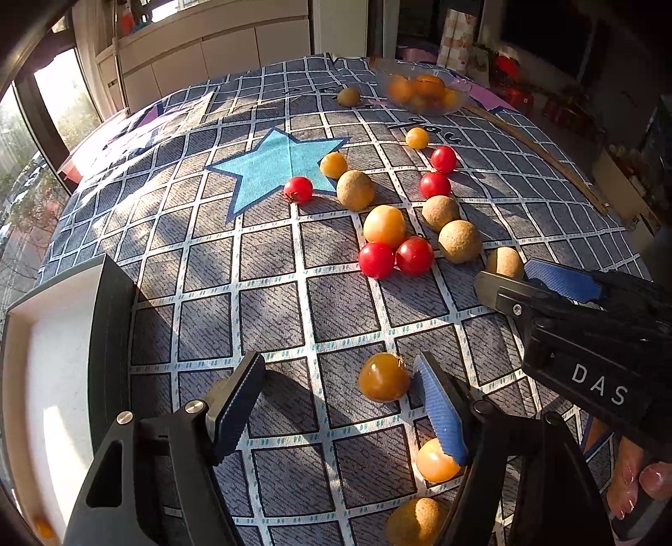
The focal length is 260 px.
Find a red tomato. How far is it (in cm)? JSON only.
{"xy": [414, 255], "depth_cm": 13.3}
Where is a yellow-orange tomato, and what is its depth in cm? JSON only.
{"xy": [437, 467], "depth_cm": 8.5}
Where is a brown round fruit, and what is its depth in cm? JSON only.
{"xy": [460, 243], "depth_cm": 13.3}
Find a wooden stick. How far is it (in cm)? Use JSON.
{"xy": [479, 111], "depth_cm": 27.1}
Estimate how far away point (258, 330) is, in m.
0.130
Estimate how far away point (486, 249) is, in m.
0.155
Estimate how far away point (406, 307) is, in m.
0.136
